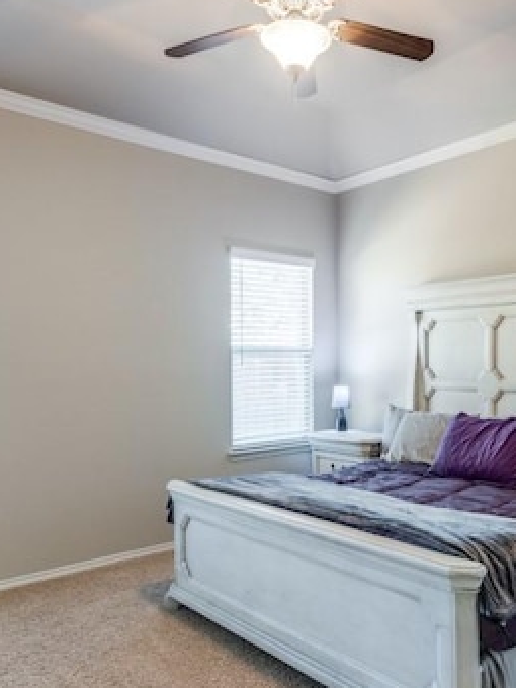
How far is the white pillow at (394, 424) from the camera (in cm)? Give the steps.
Opposite edges: (407, 408), (384, 451)
True size ≈ 32.6 cm
Size in pixels = √((407 − 384)² + (451 − 408)²) = 49 px
Focal length ≈ 640 px
Distance = focal length × true size ÷ size in pixels = 640 × 32.6 ÷ 49 = 425.8 cm
